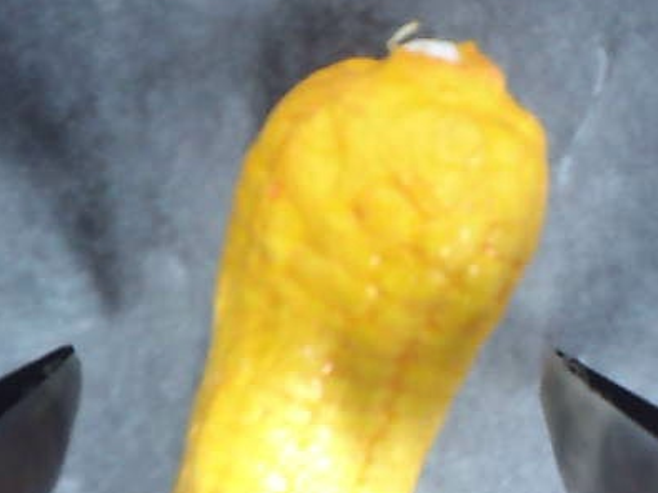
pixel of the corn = (362, 327)
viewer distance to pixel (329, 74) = 10.1 cm
